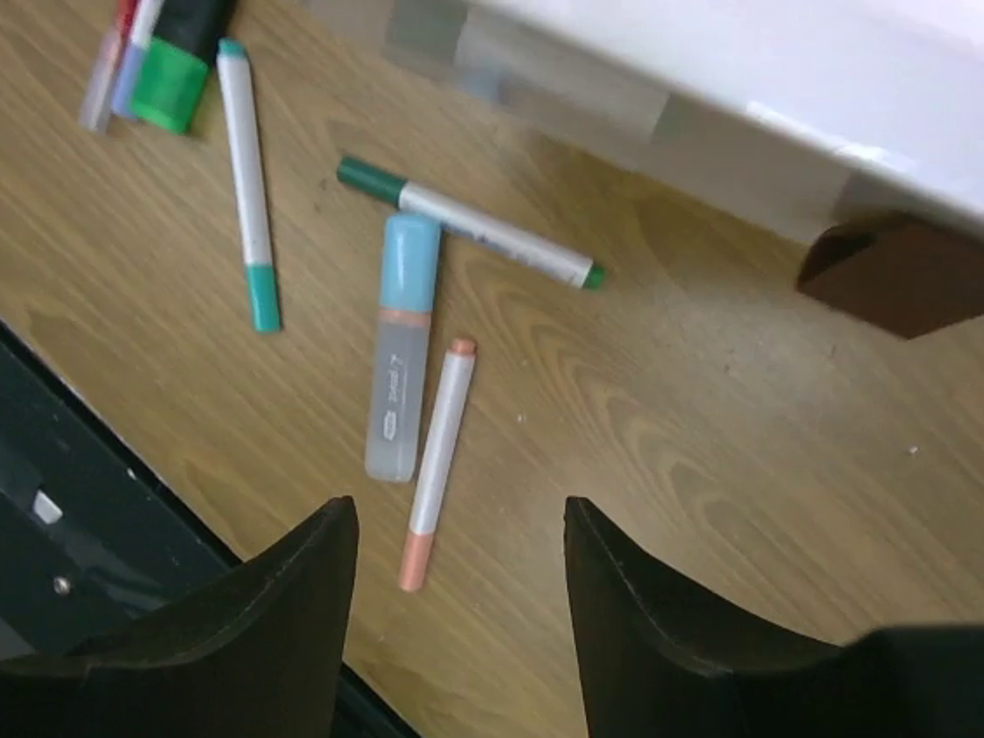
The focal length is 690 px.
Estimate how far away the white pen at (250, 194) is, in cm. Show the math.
Physical span ≈ 12.4 cm
Endpoints: (229, 38), (269, 330)
Apparent span = √((269 − 229)² + (330 − 38)²) = 295 px
Depth = focal length × physical span ÷ apparent span = 690 × 12.4 ÷ 295 = 29.0 cm
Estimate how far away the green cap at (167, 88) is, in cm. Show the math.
Physical span ≈ 3.2 cm
Endpoints: (155, 123), (182, 51)
Apparent span = √((182 − 155)² + (123 − 51)²) = 77 px
Depth = focal length × physical span ÷ apparent span = 690 × 3.2 ÷ 77 = 28.7 cm
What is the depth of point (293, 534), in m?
0.118
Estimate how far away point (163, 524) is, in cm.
35.0
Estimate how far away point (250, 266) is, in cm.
30.4
